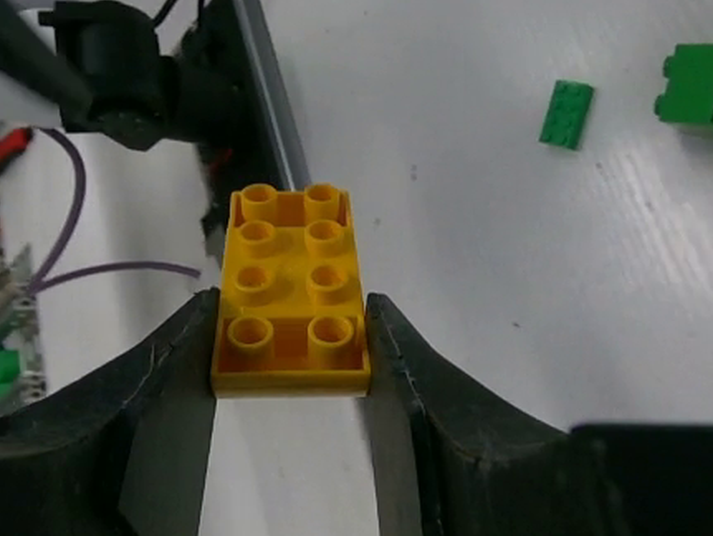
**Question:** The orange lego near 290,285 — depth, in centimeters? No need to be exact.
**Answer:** roughly 14 centimeters

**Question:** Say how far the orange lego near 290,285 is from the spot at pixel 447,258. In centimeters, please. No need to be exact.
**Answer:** roughly 24 centimeters

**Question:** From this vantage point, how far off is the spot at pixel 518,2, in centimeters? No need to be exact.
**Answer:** roughly 34 centimeters

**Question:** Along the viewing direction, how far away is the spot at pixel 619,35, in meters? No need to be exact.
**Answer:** roughly 0.31 meters

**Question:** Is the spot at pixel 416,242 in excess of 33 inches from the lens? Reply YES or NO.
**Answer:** NO

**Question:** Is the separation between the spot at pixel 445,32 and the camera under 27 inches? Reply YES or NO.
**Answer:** YES

